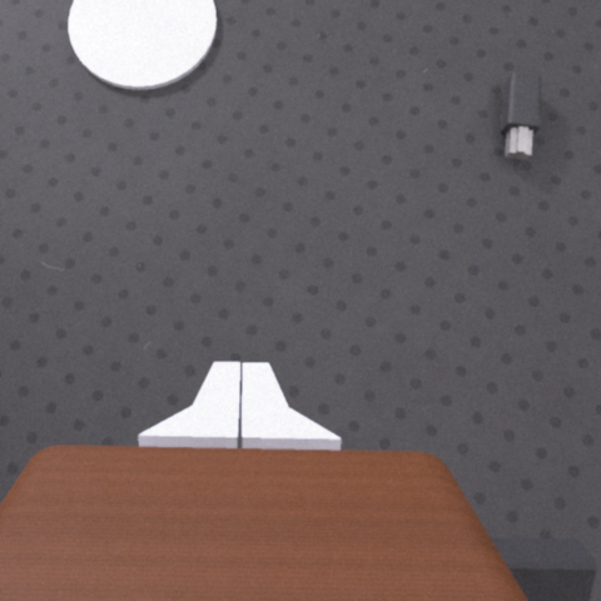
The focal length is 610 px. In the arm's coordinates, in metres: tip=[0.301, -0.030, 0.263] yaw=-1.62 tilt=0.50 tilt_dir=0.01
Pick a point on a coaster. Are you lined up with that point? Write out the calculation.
Coaster: pixel (142, 39)
Where the gripper would land: (250, 420)
Offset right in the image ~ -0.069 m
Offset up in the image ~ 0.219 m
Image right, in the arm's axes = (cos(yaw), sin(yaw)) = (cos(-1.62), sin(-1.62)) = (-0.049, -0.999)
Image up, in the arm's axes = (-sin(yaw), cos(yaw)) = (0.999, -0.049)
Move = offset right * image right + offset up * image up = -0.069 * (-0.049, -0.999) + 0.219 * (0.999, -0.049) = (0.222, 0.058) m
Target = tip + move = (0.301, -0.030) + (0.222, 0.058) = (0.523, 0.028) m
Length of the move = sqrt(0.222**2 + 0.058**2) = 0.229 m
Lined up (within 0.02 m)? 0.229 >= 0.02, so no
